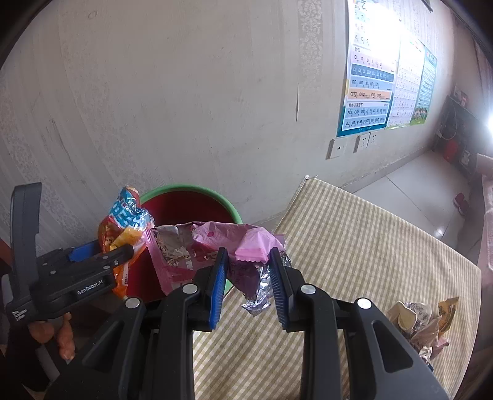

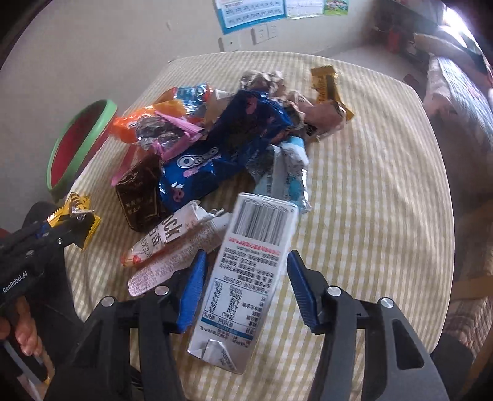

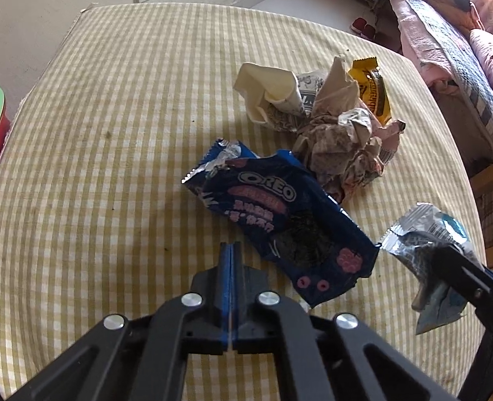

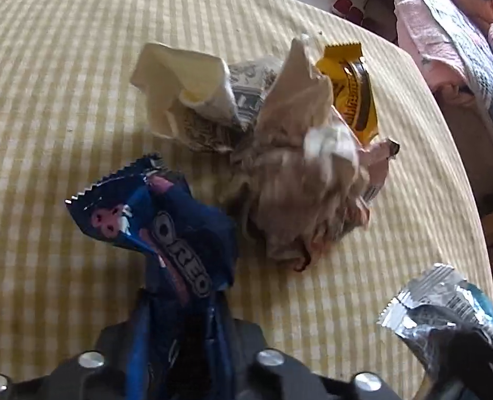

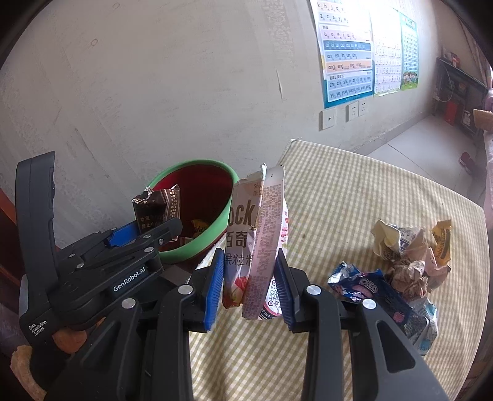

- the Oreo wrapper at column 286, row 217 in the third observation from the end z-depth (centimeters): 13.8
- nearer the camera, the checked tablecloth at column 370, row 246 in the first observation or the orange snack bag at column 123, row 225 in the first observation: orange snack bag
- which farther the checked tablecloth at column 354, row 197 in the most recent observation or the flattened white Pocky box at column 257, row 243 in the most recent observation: checked tablecloth
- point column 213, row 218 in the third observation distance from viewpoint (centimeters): 16.2
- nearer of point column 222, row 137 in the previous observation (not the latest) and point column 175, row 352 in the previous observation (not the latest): point column 175, row 352 in the previous observation (not the latest)
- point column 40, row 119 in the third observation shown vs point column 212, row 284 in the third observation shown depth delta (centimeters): 6.8
